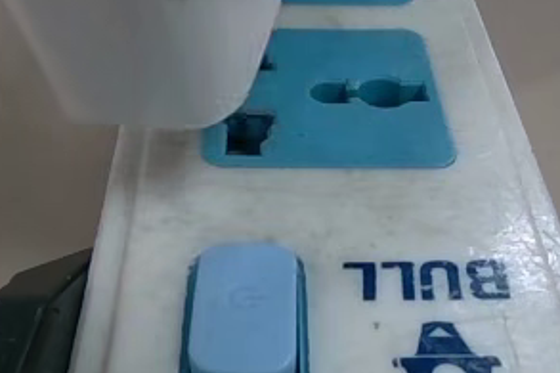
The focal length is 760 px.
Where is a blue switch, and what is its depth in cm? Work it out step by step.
Pixel: (243, 345)
Opposite edges: (186, 326), (302, 326)
Size in pixels = 302 - 186 = 116 px
Physical size: about 1.2 cm
Distance from the camera = focal length * physical size / size in pixels = 760 * 1.2 / 116 = 7.9 cm
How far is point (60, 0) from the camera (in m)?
0.065
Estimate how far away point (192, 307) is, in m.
0.078
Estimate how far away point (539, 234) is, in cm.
8.9
